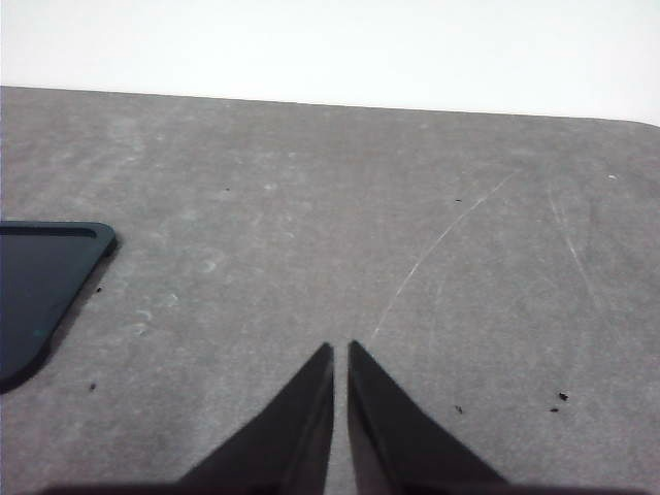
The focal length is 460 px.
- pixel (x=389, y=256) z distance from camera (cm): 37.1
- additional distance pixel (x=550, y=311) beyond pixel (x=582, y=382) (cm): 5.2
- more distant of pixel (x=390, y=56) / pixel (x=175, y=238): pixel (x=390, y=56)
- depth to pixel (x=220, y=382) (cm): 25.8
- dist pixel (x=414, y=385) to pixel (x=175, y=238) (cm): 22.2
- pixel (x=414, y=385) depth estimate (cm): 26.4
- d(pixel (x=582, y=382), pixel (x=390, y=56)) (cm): 51.6
